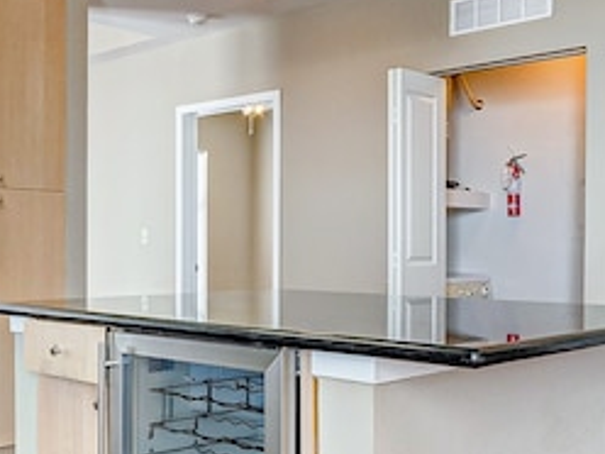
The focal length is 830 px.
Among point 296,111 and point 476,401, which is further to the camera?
point 296,111

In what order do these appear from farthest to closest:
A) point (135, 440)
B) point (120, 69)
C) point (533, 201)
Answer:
point (120, 69)
point (533, 201)
point (135, 440)

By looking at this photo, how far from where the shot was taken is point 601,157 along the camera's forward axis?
420cm

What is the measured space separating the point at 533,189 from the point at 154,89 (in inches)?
117

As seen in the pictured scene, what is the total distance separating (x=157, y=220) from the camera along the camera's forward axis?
6.44 meters

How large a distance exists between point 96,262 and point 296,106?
8.25 feet

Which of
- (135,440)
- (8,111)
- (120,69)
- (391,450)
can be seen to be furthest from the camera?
(120,69)

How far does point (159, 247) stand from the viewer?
6.42m

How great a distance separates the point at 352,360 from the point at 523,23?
3280mm

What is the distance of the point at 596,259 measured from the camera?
13.8 feet

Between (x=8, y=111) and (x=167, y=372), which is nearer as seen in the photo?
(x=167, y=372)

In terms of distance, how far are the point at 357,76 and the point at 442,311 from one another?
321 cm

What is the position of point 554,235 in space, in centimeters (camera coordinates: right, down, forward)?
(143, 6, 501)

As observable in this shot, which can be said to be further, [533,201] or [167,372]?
[533,201]

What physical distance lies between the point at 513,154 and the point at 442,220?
801 millimetres

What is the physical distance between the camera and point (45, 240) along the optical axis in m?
3.96

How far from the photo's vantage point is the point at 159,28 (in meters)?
5.77

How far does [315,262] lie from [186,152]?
1533 mm

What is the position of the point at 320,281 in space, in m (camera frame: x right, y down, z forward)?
(0.10, 0.35, 5.34)

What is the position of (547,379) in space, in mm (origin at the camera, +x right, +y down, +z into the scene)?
(593, 378, 2124)

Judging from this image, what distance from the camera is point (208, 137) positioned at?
7235 mm

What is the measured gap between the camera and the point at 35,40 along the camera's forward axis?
12.7ft

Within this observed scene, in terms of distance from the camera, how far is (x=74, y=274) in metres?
4.13
